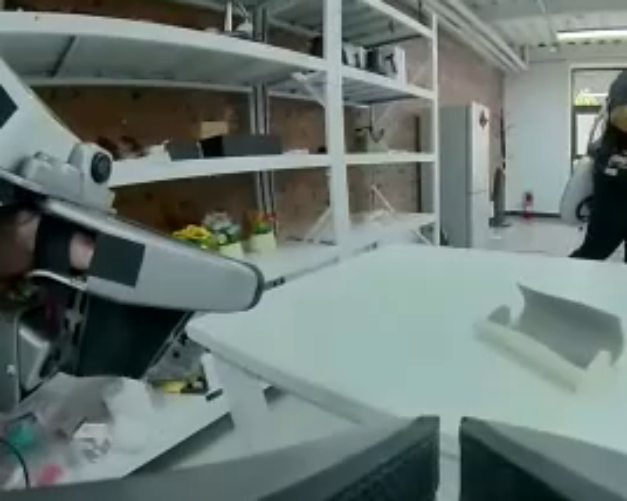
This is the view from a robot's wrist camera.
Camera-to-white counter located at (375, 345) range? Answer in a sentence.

Along the camera's viewing axis, the white counter located at (375, 345) is 0.44 metres out.

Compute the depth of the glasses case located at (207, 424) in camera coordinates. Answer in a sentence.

I can't find the glasses case in this picture.

